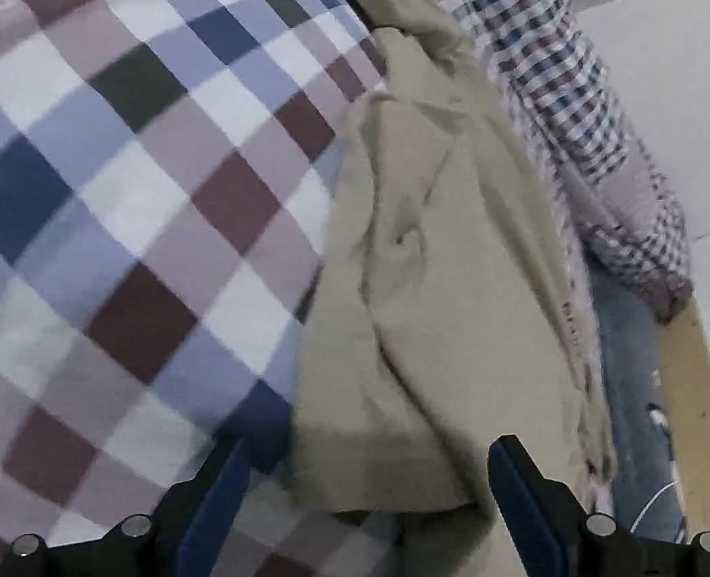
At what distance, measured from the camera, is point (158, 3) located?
10.5cm

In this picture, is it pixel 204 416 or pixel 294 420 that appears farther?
pixel 294 420

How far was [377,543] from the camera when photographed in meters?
0.153

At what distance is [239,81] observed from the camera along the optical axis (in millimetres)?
130

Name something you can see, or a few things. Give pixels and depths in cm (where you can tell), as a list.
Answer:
- khaki garment (427,298)
- checked bedsheet (56,218): 8.1 cm
- small-checked quilt (562,89): 74.5 cm

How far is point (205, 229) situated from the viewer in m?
0.113

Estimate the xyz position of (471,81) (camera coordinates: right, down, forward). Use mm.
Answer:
(115, -212, 371)

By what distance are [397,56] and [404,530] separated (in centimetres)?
26.4

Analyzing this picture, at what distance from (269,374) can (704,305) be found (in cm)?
170.4

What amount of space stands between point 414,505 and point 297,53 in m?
0.194

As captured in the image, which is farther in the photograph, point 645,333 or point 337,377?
point 645,333

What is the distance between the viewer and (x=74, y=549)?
60mm

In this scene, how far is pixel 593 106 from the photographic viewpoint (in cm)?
75.6

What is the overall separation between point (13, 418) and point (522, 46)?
3.045 feet

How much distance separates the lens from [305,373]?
131 mm

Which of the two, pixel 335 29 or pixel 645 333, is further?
pixel 645 333

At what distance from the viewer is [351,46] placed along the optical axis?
195 millimetres

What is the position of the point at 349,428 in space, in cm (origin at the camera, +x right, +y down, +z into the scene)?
(-0.2, 4.8, 13.6)
